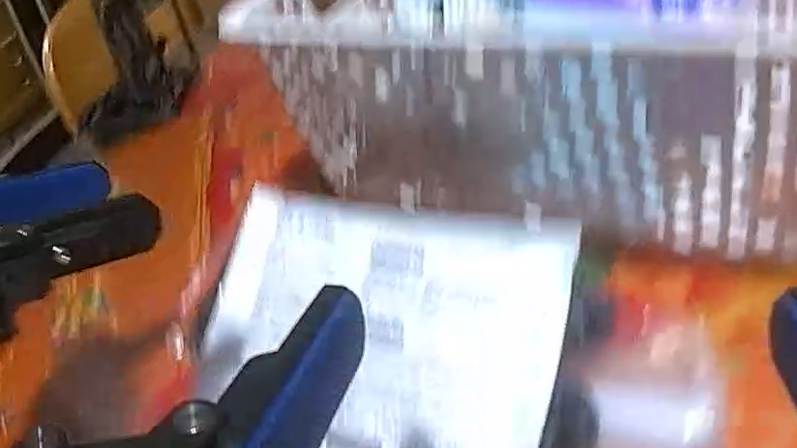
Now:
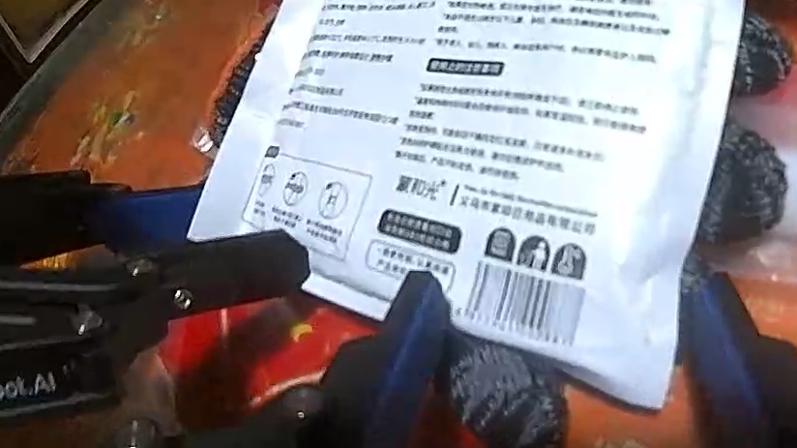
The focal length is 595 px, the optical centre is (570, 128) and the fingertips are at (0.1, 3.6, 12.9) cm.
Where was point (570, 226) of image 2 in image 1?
out of view
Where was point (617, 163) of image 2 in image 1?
[482, 410]
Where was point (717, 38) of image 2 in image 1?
[554, 319]
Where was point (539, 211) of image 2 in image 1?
[431, 439]
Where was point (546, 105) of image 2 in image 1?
[434, 365]
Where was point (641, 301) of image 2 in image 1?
out of view
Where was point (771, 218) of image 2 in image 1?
[590, 443]
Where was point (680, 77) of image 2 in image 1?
[526, 350]
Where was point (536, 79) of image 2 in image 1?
[427, 344]
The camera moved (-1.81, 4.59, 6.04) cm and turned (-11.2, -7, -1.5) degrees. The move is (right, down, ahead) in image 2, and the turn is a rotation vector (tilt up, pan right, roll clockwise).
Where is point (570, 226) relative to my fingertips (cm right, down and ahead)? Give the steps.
In image 1: out of view, so can't triangulate
Depth ≈ 12.7 cm
Right of the camera = (x - centre x) × depth / focal length = (570 - 570) × 12.7 / 595 = 0.0 cm
Down from the camera = (y - centre y) × depth / focal length = (226 - 128) × 12.7 / 595 = 2.1 cm
Offset = (right, down, depth) - fingertips = (0.0, 2.1, 12.7) - (0.1, 3.6, 12.9) = (-0.1, -1.5, -0.2) cm
Between the fingers? maybe
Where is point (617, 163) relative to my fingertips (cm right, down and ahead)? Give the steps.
In image 1: (482, 410)
Lens distortion: too large to triangulate
Depth ≈ 12.9 cm
Right of the camera = (x - centre x) × depth / focal length = (617 - 570) × 12.9 / 595 = 1.0 cm
Down from the camera = (y - centre y) × depth / focal length = (163 - 128) × 12.9 / 595 = 0.8 cm
Offset = (right, down, depth) - fingertips = (1.0, 0.8, 12.9) - (0.1, 3.6, 12.9) = (0.9, -2.8, 0.0) cm
Between the fingers? no
